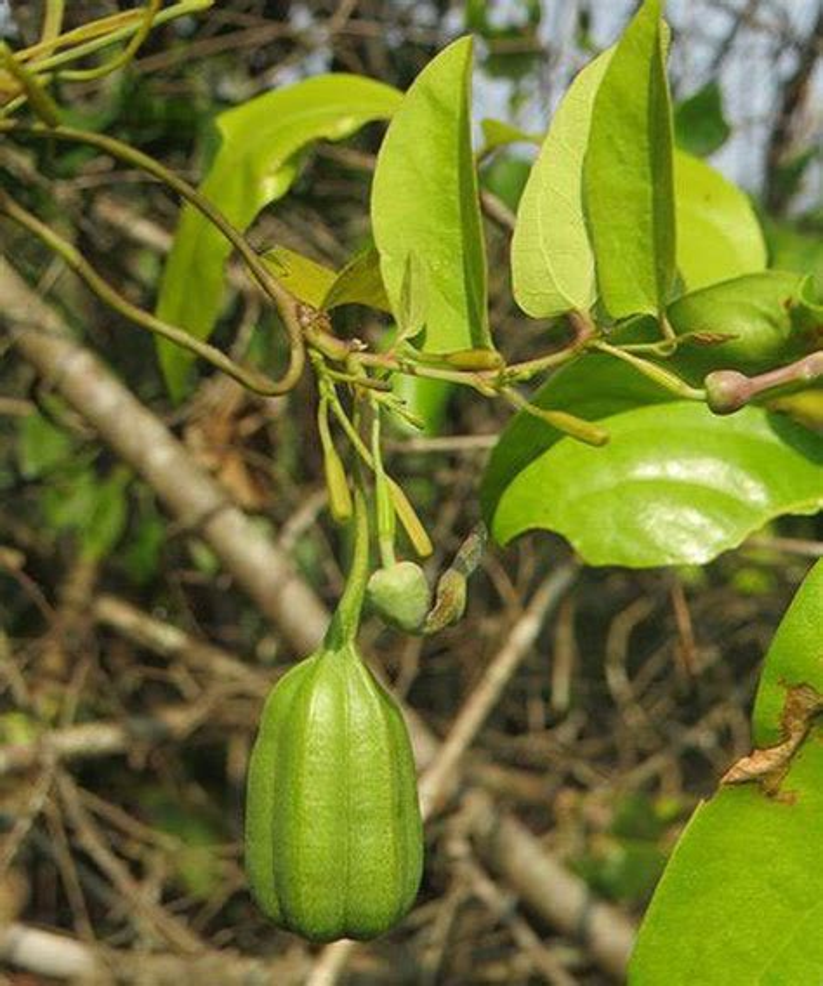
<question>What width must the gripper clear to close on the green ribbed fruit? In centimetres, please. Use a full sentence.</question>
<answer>A gripper closing on the green ribbed fruit needs an opening of about 2.5 cm.</answer>
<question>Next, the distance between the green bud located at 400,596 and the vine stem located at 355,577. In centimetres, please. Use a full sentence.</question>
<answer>The straight-line distance between the green bud located at 400,596 and the vine stem located at 355,577 is 2.3 cm.</answer>
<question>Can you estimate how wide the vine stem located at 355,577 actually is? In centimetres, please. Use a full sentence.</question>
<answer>Measured across, the vine stem located at 355,577 comes to 0.3 cm.</answer>
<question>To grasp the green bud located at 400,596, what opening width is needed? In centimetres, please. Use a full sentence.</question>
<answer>The physical width of the green bud located at 400,596 comes out to 1.0 cm.</answer>
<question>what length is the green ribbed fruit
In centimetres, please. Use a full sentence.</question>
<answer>The maximum extent of the green ribbed fruit is roughly 4.3 cm.</answer>
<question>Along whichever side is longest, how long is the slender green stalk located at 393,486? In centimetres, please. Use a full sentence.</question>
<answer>End to end, the slender green stalk located at 393,486 spans about 2.8 cm.</answer>
